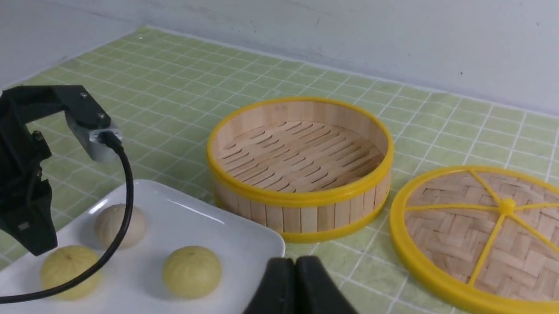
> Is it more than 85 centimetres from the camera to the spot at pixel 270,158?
No.
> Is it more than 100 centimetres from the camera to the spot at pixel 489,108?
No.
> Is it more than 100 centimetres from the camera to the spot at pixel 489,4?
No.
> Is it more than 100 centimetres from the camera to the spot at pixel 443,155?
No.
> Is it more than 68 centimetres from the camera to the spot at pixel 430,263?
No.
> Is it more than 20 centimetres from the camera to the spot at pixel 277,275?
No.
